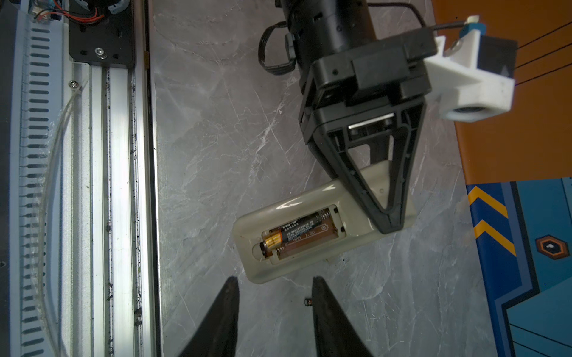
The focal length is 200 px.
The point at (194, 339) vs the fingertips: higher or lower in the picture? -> lower
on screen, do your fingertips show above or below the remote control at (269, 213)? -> below
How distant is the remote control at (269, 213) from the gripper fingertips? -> 5.4 cm
